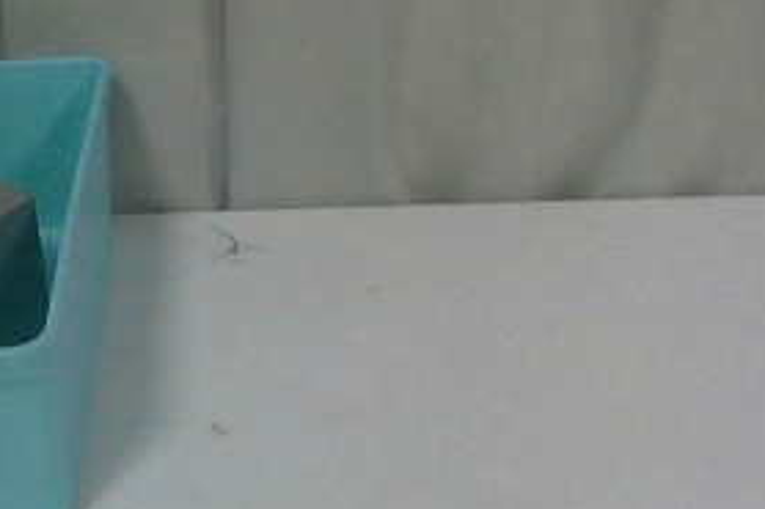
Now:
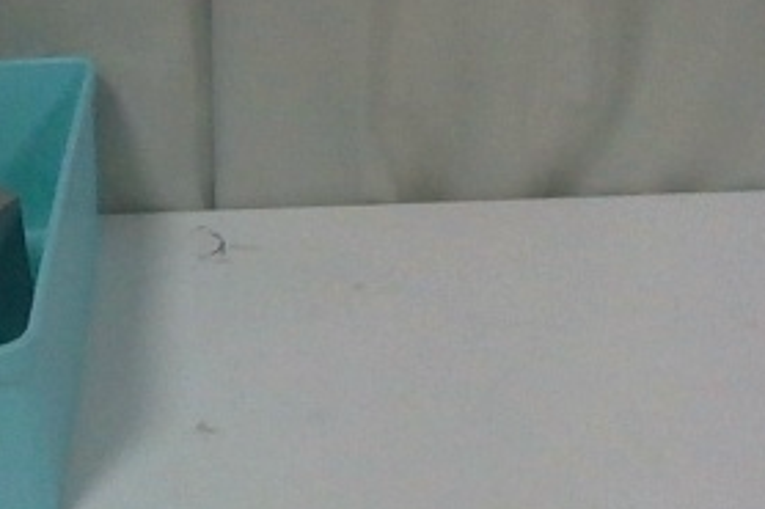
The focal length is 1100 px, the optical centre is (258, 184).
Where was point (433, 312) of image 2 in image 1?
[446, 314]
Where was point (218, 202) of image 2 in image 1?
[232, 203]
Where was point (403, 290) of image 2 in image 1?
[416, 292]
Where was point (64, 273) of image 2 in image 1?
[79, 274]
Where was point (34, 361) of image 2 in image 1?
[49, 361]
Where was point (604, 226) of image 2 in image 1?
[617, 230]
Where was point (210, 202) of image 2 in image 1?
[223, 203]
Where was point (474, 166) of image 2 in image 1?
[487, 168]
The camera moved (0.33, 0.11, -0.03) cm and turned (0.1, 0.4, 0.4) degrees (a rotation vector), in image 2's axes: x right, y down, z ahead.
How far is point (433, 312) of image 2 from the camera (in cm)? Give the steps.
In image 1: (446, 314)
Lens distortion: small
Without the rotation = (446, 314) rotated by (-0.1, -0.4, -0.4) degrees = (439, 315)
Shift in x = 439 - 433 = 6 px, too small to triangulate
Estimated depth ≈ 54.2 cm
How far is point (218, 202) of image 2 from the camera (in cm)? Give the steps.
In image 1: (232, 203)
Lens distortion: small
Without the rotation = (232, 203) rotated by (-0.1, -0.4, -0.4) degrees = (224, 205)
Shift in x = 224 - 218 = 6 px, too small to triangulate
Estimated depth ≈ 62.8 cm
